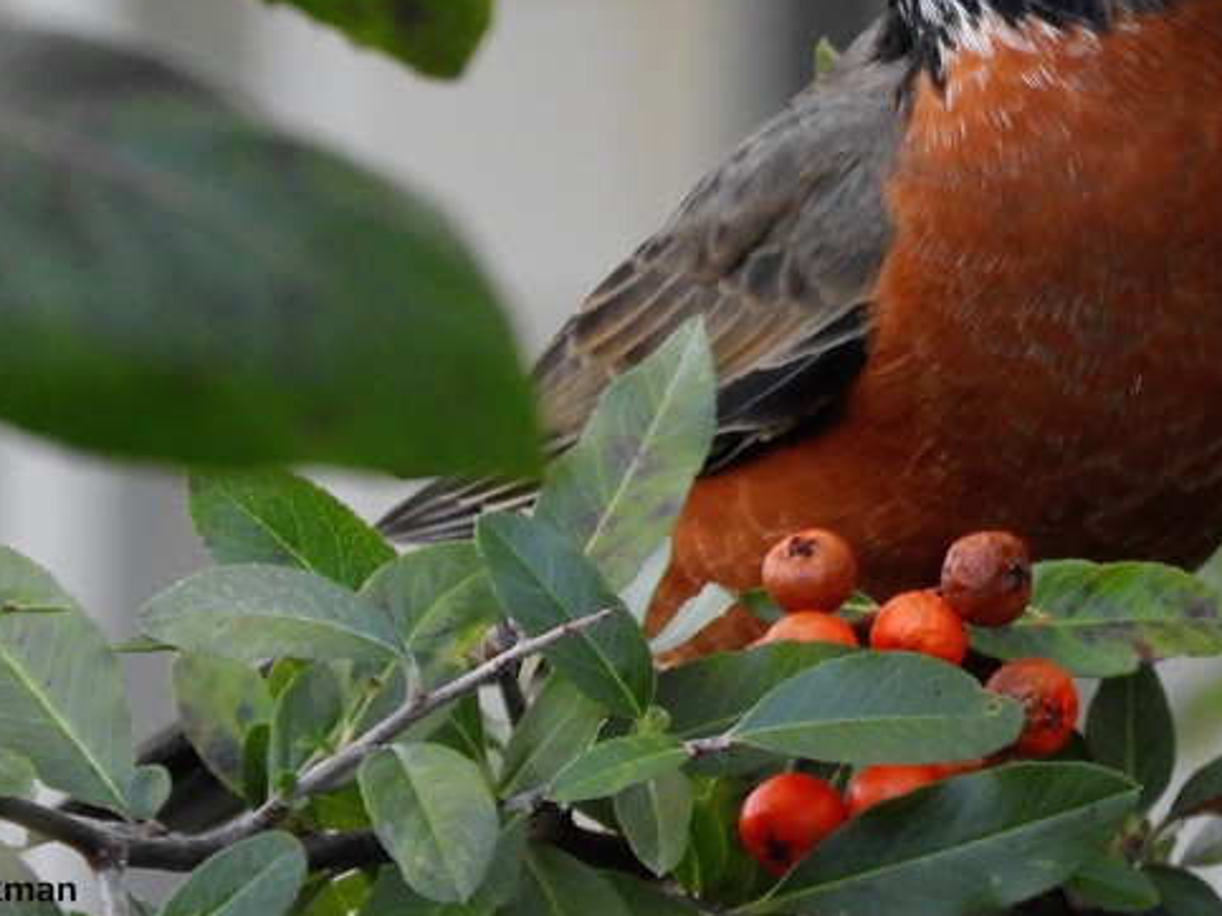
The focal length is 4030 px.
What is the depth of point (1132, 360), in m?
0.541
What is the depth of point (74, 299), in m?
0.295
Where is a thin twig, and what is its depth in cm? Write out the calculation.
Position in the image: (395, 724)
Edges: (206, 838), (618, 611)
Apparent size = √((618 - 206)² + (838 - 611)²) = 470 px
Physical size ≈ 4.5 cm
Depth = focal length × physical size / apparent size = 4030 × 4.5 / 470 = 38.6 cm
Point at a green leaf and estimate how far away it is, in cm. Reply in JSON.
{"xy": [135, 254], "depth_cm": 29.7}
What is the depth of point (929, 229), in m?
0.568
